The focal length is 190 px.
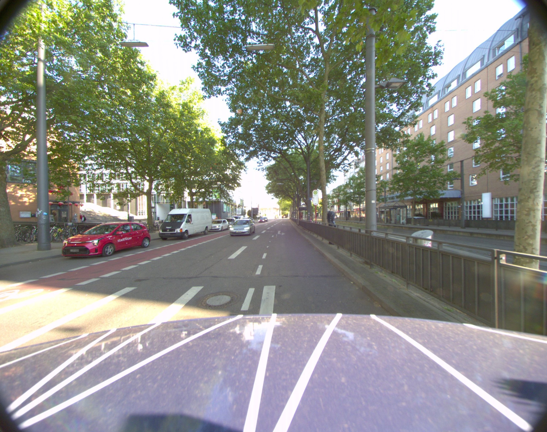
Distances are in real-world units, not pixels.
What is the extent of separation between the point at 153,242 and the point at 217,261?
364 inches

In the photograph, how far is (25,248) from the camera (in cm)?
1065

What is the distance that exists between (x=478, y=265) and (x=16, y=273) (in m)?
12.0

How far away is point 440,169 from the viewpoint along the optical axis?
23.6 m

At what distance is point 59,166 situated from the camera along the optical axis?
12261 millimetres

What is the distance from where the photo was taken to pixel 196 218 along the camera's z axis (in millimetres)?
16742

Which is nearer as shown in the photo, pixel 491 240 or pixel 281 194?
pixel 491 240

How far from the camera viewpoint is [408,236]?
48.8ft

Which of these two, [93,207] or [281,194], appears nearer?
[281,194]

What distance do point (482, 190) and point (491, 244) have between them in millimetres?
25602

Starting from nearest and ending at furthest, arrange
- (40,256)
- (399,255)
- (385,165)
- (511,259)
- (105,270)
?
(399,255) → (105,270) → (511,259) → (40,256) → (385,165)

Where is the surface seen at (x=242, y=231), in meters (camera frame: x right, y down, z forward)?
(-2.64, 1.14, 15.91)

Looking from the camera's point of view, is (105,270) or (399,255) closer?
(399,255)

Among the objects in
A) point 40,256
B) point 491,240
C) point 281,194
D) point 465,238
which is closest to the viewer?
point 40,256

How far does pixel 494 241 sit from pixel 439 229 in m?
6.06

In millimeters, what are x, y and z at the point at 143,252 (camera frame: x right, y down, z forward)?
(-6790, 1787, 9923)

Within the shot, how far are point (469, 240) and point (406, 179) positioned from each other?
1389cm

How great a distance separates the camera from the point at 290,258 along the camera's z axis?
299 inches

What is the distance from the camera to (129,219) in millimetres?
49561

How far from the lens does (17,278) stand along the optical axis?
5.90m

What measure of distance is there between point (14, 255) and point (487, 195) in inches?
1815

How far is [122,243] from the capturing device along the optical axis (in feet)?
30.1

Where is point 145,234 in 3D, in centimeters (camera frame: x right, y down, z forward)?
(-726, 94, 1084)
